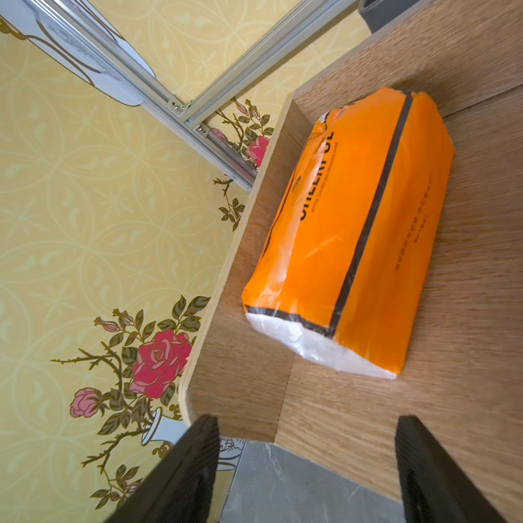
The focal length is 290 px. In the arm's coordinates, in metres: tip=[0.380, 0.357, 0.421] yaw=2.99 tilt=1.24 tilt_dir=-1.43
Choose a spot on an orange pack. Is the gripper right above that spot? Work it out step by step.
Orange pack: at (349, 235)
Going straight down, the gripper lands at: (417, 463)
Gap right in the image ≈ 0.017 m (measured parallel to the ground, though from here the point appears left of the landing spot)
Gap up in the image ≈ 0.081 m
Image right, in the arm's axes = (cos(yaw), sin(yaw)) = (cos(2.99), sin(2.99)) = (-0.989, 0.151)
Image up, in the arm's axes = (-sin(yaw), cos(yaw)) = (-0.151, -0.989)
Move = gap right × image right + gap up × image up = 0.017 × (-0.989, 0.151) + 0.081 × (-0.151, -0.989) = (-0.029, -0.078) m
Target = tip + move = (0.380, 0.357) + (-0.029, -0.078) = (0.351, 0.279) m
Distance to move = √((-0.029)² + (-0.078)²) = 0.083 m
Lined up (within 0.02 m)? 0.083 ≥ 0.02, so no
